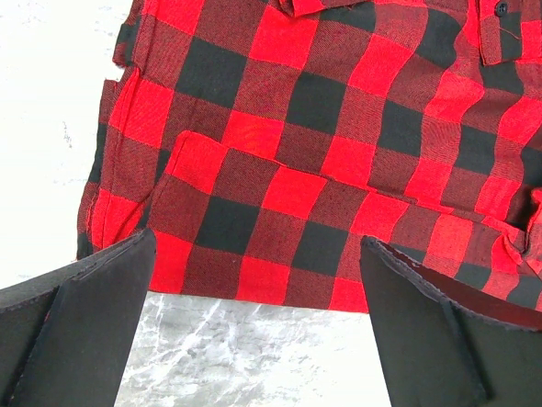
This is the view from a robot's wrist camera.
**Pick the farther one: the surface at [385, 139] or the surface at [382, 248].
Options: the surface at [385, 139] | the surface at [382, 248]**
the surface at [385, 139]

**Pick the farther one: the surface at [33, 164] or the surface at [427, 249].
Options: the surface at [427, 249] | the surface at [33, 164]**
the surface at [427, 249]

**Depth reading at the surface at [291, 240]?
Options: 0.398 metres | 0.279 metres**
0.279 metres

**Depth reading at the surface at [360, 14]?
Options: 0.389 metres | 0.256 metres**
0.256 metres

